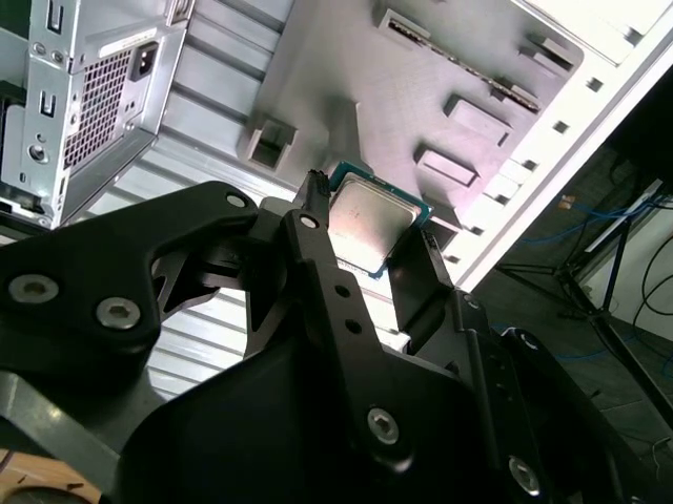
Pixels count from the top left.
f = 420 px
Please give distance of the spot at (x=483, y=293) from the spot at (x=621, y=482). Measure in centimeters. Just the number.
156
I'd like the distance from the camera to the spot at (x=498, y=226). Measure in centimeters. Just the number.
42
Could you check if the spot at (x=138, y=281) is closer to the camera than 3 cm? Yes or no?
no
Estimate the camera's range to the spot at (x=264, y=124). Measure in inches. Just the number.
13
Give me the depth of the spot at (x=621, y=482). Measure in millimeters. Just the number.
82
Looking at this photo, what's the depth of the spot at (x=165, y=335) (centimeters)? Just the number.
50
